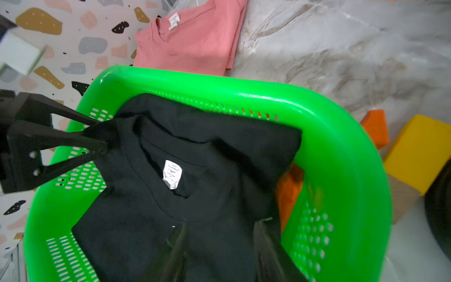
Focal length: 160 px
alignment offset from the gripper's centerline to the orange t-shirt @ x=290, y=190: Right 7.1 centimetres / down 3.0 centimetres
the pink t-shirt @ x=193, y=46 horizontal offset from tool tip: Left 5.8 centimetres
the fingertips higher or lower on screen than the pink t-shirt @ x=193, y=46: Lower
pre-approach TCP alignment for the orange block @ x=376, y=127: Right 13.2 centimetres / up 3.6 centimetres
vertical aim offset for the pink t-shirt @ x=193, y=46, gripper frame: Up 10.2 centimetres
